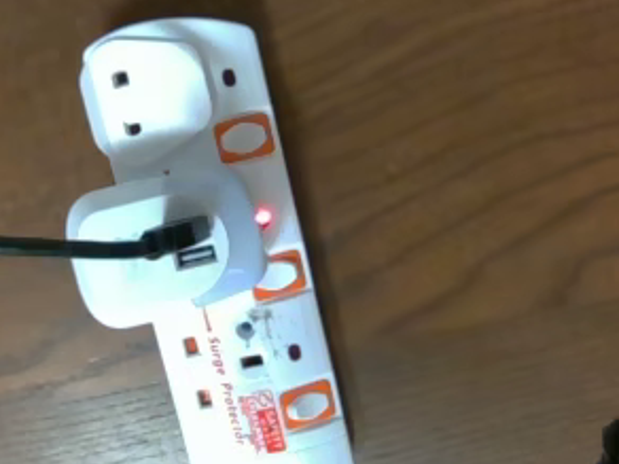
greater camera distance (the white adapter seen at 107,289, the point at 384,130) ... The point at 384,130
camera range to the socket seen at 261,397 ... 0.274 metres
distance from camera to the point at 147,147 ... 0.256 metres
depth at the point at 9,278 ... 0.292 metres
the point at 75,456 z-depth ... 0.304 metres
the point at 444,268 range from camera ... 0.297 metres
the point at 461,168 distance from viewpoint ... 0.293 metres
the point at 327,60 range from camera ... 0.286 metres
